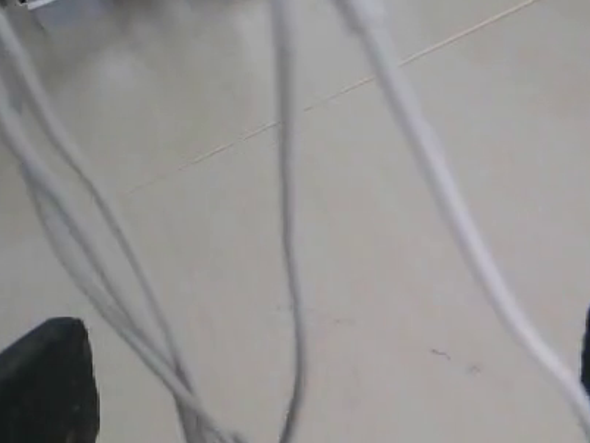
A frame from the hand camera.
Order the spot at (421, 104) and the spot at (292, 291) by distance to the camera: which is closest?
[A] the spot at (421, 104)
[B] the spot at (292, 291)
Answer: [B]
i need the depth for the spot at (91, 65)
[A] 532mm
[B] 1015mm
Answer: [B]
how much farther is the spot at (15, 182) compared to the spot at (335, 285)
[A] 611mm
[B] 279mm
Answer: [B]
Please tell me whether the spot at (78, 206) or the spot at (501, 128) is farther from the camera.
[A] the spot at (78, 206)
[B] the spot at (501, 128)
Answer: [A]
